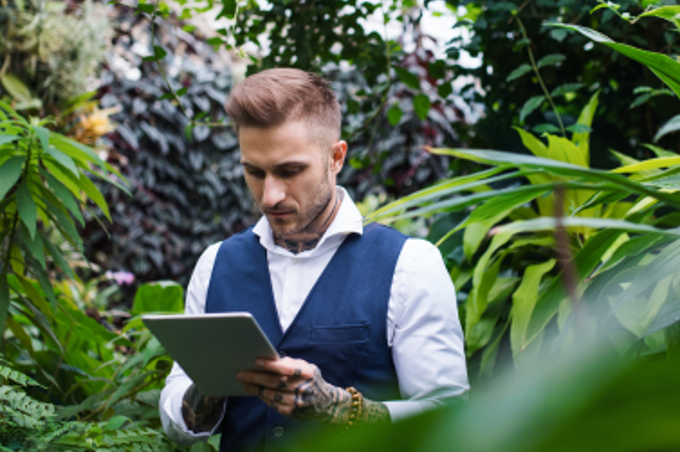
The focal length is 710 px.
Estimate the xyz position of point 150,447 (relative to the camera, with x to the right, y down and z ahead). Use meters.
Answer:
(-0.37, 0.43, 1.47)

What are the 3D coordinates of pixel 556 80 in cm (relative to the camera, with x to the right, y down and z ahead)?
(70, -47, 225)

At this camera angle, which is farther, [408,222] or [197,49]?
[197,49]

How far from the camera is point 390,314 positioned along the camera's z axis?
138cm

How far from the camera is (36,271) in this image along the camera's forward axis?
1.79m

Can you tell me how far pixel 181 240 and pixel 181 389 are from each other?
161 inches

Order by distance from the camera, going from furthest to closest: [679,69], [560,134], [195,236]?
[195,236] > [560,134] > [679,69]

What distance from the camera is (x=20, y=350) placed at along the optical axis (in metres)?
1.98

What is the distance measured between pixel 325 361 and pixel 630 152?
145 cm

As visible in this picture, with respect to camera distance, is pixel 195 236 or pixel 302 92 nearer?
pixel 302 92

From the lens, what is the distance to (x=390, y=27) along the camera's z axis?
5228mm

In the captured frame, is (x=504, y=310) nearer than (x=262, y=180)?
No

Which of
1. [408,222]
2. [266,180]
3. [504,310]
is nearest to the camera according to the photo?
[266,180]

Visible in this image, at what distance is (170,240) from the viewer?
5430 millimetres

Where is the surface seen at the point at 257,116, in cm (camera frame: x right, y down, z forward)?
(-16, -22, 140)

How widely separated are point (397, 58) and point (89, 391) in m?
1.52

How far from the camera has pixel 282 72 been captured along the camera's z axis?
151 cm

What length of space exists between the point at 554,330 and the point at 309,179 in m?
0.60

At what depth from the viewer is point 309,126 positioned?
1.44 meters

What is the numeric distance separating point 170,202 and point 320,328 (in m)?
4.30

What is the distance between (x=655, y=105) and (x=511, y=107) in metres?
0.47

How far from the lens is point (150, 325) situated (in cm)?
113

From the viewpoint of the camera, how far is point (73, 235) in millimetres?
1743
